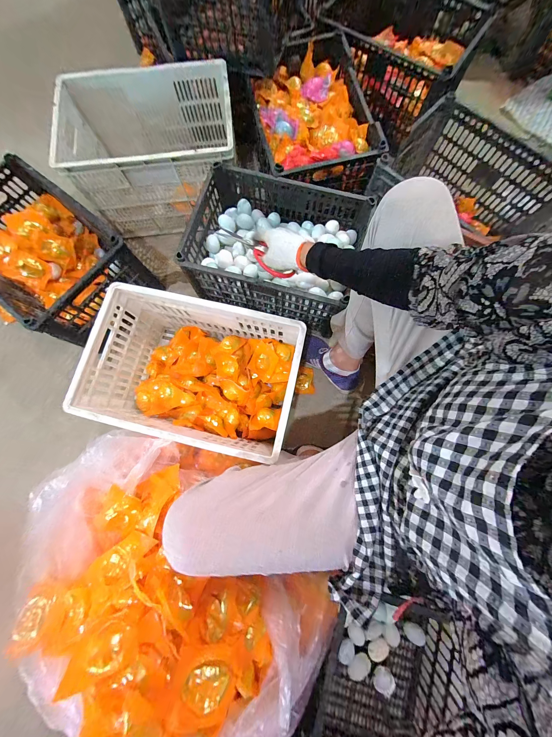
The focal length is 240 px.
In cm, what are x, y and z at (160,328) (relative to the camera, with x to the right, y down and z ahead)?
(-37.2, -12.9, 78.8)

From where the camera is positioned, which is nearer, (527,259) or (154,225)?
(527,259)

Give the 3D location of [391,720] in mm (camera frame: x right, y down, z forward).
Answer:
(273, 829, 578)

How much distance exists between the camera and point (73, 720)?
345mm

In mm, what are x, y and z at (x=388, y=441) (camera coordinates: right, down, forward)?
(165, 107, 359)

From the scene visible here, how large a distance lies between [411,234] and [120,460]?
2.144 ft

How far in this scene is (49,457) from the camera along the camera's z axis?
90.4cm

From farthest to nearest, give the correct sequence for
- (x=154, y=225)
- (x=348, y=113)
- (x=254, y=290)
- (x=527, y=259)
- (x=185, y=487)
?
1. (x=154, y=225)
2. (x=348, y=113)
3. (x=254, y=290)
4. (x=185, y=487)
5. (x=527, y=259)

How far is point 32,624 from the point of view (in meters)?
0.37

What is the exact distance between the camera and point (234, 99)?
813 millimetres

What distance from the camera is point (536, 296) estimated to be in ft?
0.69

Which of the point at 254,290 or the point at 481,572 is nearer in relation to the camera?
the point at 481,572

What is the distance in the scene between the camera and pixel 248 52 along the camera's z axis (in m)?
0.69

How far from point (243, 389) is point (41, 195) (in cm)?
86.9

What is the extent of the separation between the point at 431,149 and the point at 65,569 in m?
1.37

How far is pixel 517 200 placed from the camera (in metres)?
0.71

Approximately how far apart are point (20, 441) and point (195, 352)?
719 millimetres

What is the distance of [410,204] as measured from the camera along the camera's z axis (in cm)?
37.7

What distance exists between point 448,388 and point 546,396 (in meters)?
0.11

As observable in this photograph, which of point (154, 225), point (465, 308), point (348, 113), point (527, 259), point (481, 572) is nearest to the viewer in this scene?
point (481, 572)

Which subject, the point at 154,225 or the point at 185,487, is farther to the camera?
the point at 154,225

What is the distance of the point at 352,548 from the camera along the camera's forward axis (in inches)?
14.59

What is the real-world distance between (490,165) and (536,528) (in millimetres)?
963
